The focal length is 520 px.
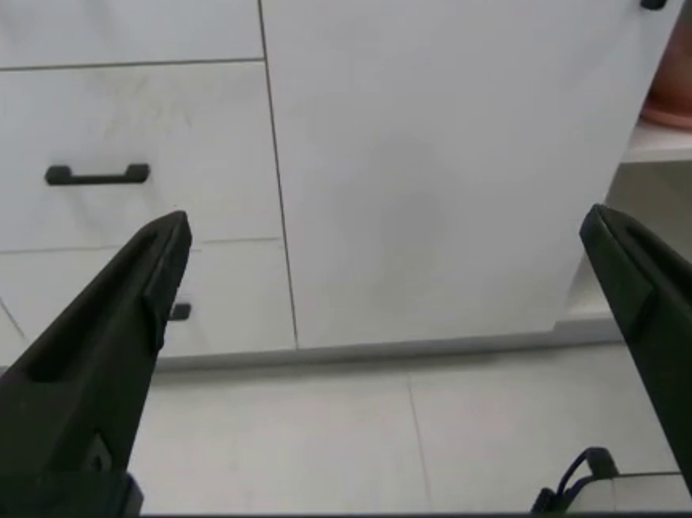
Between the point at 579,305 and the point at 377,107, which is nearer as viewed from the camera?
the point at 377,107

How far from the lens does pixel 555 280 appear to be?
69.7 centimetres

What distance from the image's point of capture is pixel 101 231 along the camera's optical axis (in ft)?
1.949

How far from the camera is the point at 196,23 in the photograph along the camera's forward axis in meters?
0.453

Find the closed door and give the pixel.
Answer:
[450, 140]

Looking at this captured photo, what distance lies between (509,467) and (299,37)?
2.035 feet

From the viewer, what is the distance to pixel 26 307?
668 mm

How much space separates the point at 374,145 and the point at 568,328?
0.509m

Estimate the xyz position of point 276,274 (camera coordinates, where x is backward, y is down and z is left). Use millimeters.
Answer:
(-648, 20, 86)

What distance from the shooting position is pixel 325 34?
46.3cm

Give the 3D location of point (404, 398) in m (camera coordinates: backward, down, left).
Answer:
(-0.799, 0.217, -0.092)

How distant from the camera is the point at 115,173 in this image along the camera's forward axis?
547 mm

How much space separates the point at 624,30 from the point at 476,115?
0.502 ft

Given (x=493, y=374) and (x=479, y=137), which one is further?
(x=493, y=374)

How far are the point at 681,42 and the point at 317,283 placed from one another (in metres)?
0.597

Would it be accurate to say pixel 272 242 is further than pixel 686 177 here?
No

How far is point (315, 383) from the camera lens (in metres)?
0.817

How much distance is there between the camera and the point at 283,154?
21.21 inches
